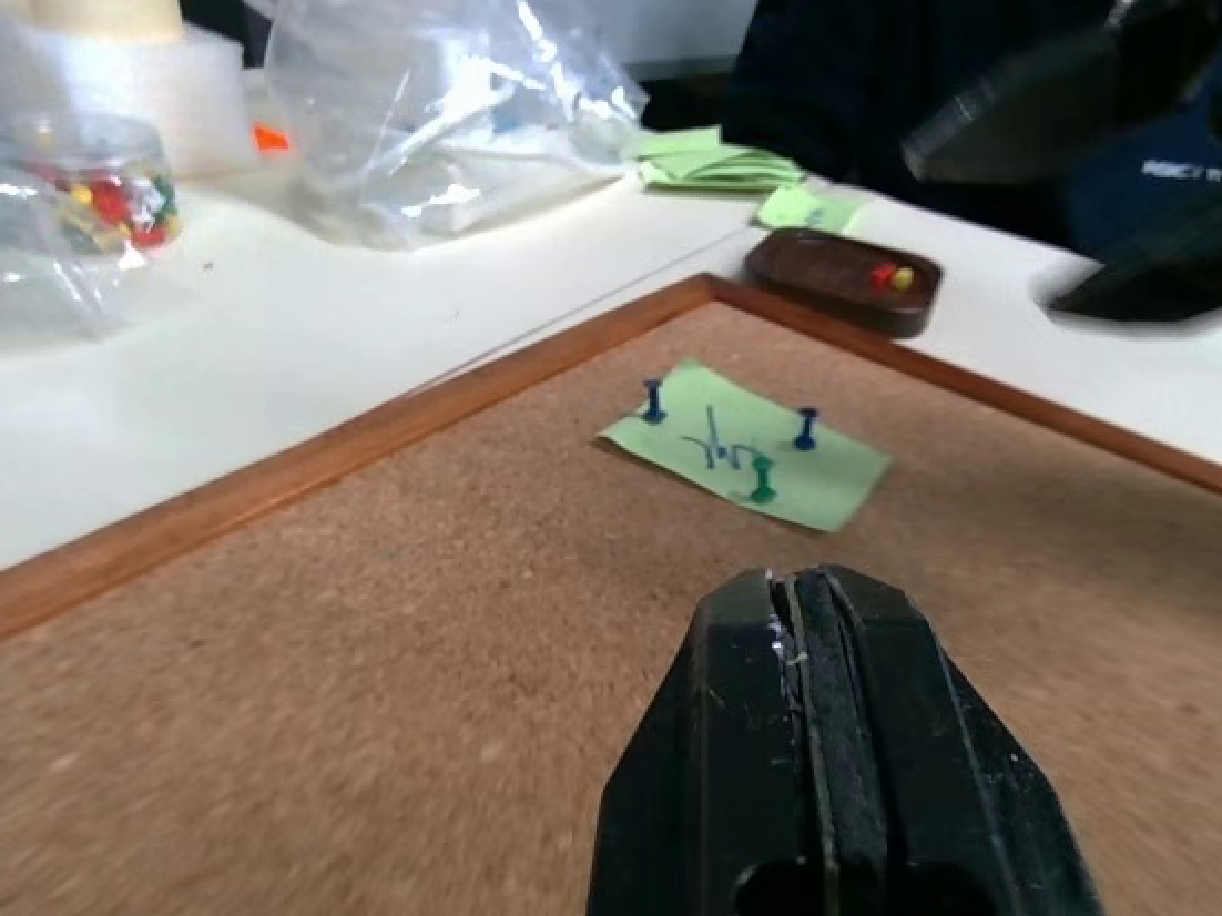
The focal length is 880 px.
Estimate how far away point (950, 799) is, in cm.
6.0
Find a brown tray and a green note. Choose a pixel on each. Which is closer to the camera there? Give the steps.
Brown tray: at (846, 278), depth ≈ 42.0 cm
Green note: at (746, 446), depth ≈ 27.0 cm
Compare the depths: 27.0 < 42.0
Closer to the camera: green note
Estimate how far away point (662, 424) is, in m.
0.274
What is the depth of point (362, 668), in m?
0.179
